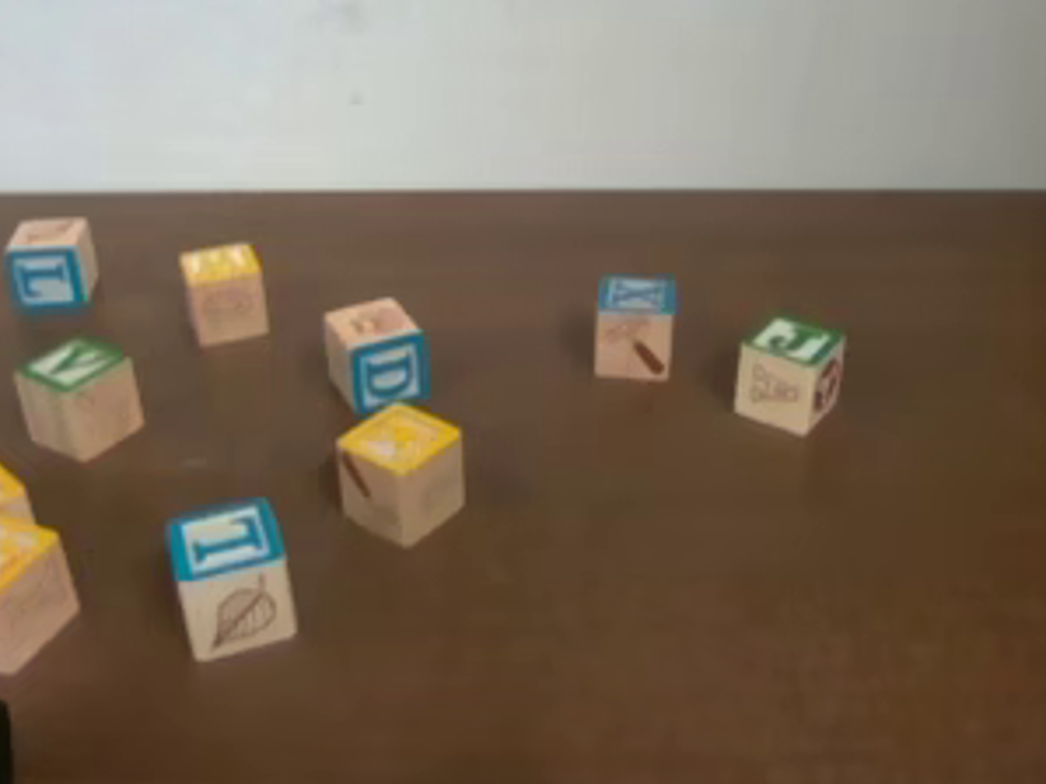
Would pulling the blue-edged cube at (47, 250) toward the block at (229, 547) mean dragging it to the left in the image?
no
A robot computes the horizontal offset from the block at (229, 547) to the blue-edged cube at (47, 250) in image pixels, with x increasing rightward. Is that offset negative or positive?
negative
At a constant speed, which of the blue-edged cube at (47, 250) or the block at (229, 547) would the camera reach later if heading straight for it?
the blue-edged cube
